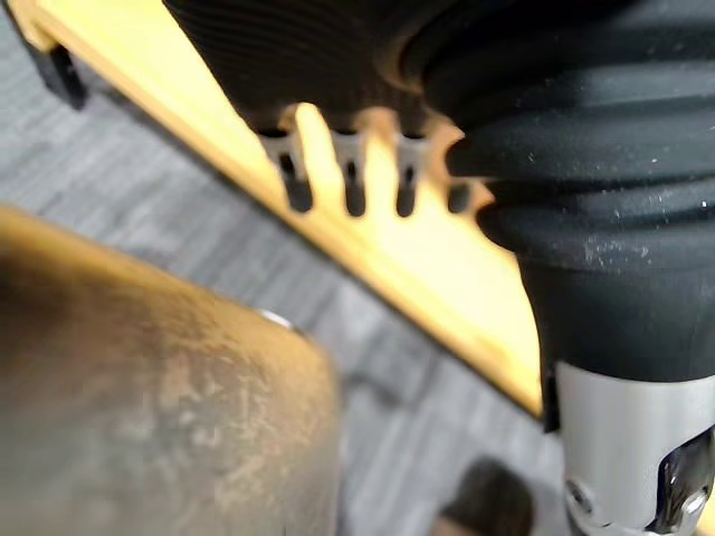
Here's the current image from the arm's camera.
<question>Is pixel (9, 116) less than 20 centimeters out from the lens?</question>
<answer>No.</answer>
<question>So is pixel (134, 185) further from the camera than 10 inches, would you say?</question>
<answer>Yes.</answer>
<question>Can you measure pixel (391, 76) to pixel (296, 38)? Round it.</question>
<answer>I'd say 2 centimeters.</answer>
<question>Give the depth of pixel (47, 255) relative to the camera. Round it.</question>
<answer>Around 6 centimeters.</answer>
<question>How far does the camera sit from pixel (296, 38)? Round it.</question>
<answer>Close to 7 centimeters.</answer>
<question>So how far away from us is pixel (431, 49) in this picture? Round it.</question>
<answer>It's roughly 6 centimeters from the lens.</answer>
